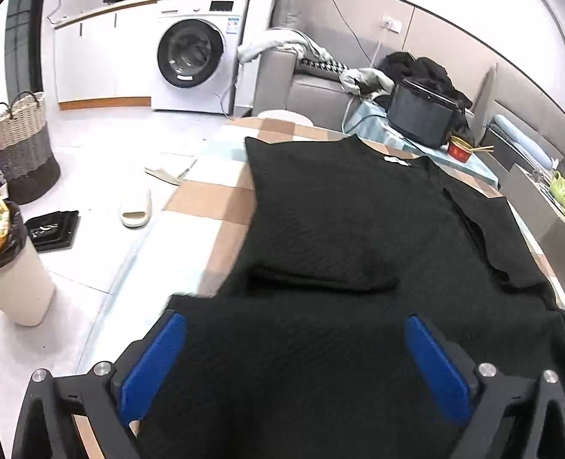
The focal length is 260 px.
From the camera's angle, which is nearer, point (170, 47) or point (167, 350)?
point (167, 350)

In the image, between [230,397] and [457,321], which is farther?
[457,321]

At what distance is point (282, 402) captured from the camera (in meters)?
0.150

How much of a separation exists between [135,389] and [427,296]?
0.301 metres

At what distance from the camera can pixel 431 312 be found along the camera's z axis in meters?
0.252

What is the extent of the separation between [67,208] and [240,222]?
126.3 centimetres

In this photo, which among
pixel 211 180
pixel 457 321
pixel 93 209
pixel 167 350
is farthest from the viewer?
pixel 93 209

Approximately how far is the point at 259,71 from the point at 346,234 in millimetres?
1480

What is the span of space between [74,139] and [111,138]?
0.401 m

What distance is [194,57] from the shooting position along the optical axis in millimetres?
1654

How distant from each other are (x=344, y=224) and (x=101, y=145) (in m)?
1.870

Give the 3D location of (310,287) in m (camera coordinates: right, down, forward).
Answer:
(0.026, 0.054, 0.245)

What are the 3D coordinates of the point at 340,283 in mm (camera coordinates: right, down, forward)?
(56, 53, 251)

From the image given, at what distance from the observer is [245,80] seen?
182.7 cm

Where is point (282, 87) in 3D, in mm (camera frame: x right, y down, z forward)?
(-6, -843, 1422)

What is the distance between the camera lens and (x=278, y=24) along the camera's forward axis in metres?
1.467

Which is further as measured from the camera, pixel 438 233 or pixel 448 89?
pixel 448 89

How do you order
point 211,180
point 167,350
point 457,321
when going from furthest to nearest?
point 211,180 → point 457,321 → point 167,350

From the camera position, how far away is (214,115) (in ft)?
6.607

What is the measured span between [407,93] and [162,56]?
1.776m

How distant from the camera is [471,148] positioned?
99.8cm

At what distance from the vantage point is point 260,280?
0.240 metres

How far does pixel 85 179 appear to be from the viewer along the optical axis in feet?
3.916
